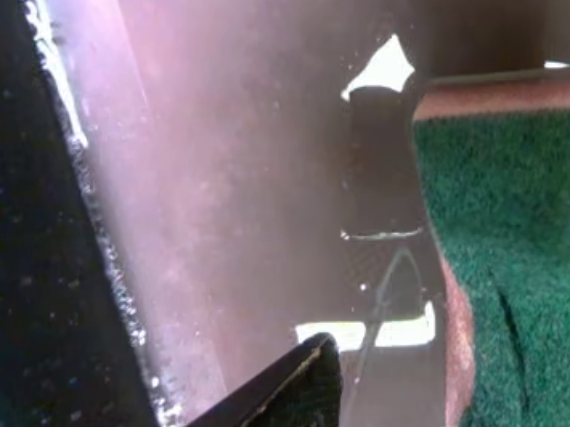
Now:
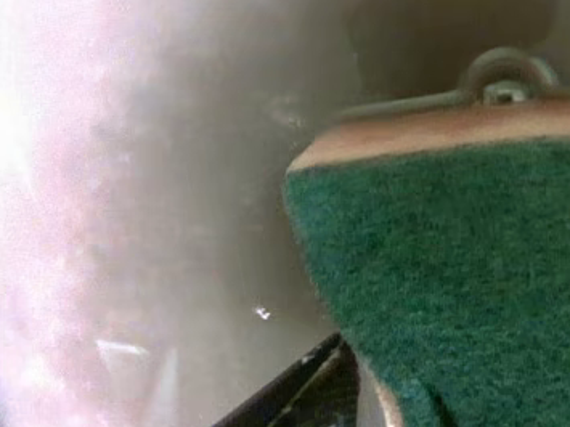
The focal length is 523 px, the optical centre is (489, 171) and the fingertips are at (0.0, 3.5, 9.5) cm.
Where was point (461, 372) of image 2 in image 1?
[527, 275]
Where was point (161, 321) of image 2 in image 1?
[276, 239]
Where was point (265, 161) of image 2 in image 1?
[370, 115]
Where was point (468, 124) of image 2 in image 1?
[541, 94]
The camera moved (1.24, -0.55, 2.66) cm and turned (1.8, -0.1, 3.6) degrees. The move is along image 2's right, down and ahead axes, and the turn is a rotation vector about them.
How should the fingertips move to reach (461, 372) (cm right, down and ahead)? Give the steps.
In image 1: (527, 275)
Lens distortion: small
Without the rotation = (527, 275) rotated by (-1.8, 0.1, -3.6) degrees = (535, 290)
Shift in y = 290 - 372 = -82 px
Pixels from centre = 290 - 171 = 119 px
Depth = (focal length * move down - pixels from centre * move ahead) / shift = (523 * (-0.55) - 119 * 2.66) / (-82) = (-287.65 - 316.54) / (-82) = -604.19 / (-82) = 7.4 cm
Right of the camera = (x - centre x) * depth / focal length = (461 - 489) * 7.4 / 523 = -0.4 cm
Down from the camera = (y - centre y) * depth / focal length = (372 - 171) * 7.4 / 523 = 2.8 cm
Offset = (right, down, depth) - fingertips = (-0.4, 2.8, 7.4) - (0.0, 3.5, 9.5) = (-0.4, -0.7, -2.1) cm
Between the fingers? maybe
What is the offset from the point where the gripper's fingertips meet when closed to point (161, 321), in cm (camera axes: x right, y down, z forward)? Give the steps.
In image 1: (276, 239)
Lens distortion: small
Without the rotation = (276, 239) rotated by (-1.8, 0.1, -3.6) degrees = (281, 269)
Shift in x = 281 - 161 = 120 px
Pixels from centre = 281 - 489 = -208 px
Depth = (focal length * move right - pixels from centre * move ahead) / shift = (523 * 1.24 - (-208) * 2.66) / 120 = (648.52 - (-553.28)) / 120 = 1201.8 / 120 = 10.0 cm
Right of the camera = (x - centre x) * depth / focal length = (161 - 489) * 10.0 / 523 = -6.3 cm
Down from the camera = (y - centre y) * depth / focal length = (321 - 171) * 10.0 / 523 = 2.9 cm
Offset = (right, down, depth) - fingertips = (-6.3, 2.9, 10.0) - (0.0, 3.5, 9.5) = (-6.3, -0.6, 0.5) cm
Between the fingers? no
